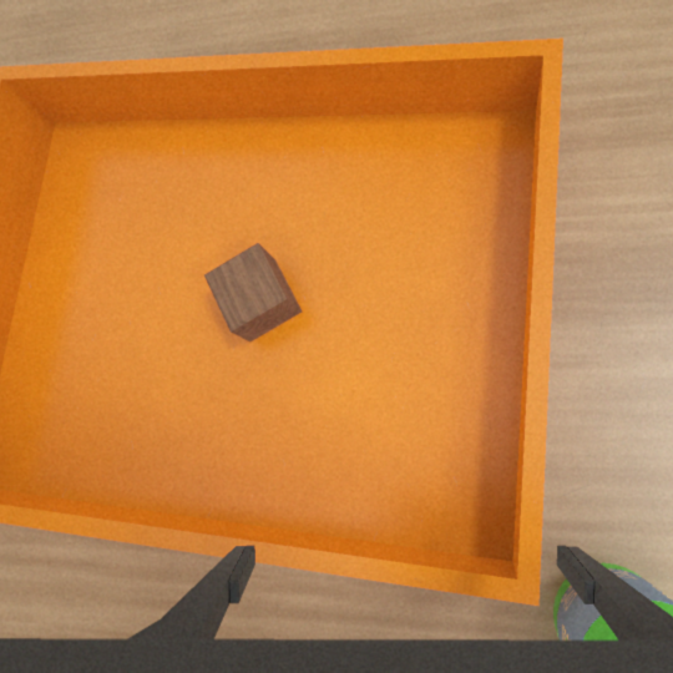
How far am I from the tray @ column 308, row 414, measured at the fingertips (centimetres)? Right now, the tray @ column 308, row 414 is 13.6 centimetres from the gripper tips.
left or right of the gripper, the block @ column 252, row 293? Aligning the TCP with the block @ column 252, row 293 requires a shift to the left.
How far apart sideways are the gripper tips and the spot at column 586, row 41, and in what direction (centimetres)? Measured sideways from the fingers, the position of the spot at column 586, row 41 is 10.1 centimetres right.
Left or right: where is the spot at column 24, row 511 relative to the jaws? The spot at column 24, row 511 is positioned to the gripper's left.
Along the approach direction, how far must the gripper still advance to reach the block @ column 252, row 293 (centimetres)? The fingertips would draw level with the block @ column 252, row 293 after a forward move of 12.3 centimetres.
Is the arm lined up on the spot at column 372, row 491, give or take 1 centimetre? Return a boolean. False
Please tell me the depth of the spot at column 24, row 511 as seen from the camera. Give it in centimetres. The camera is separated from the spot at column 24, row 511 by 26.3 centimetres.
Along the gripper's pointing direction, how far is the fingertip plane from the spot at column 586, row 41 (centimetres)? To be level with the spot at column 586, row 41, the gripper must still advance 15.6 centimetres.
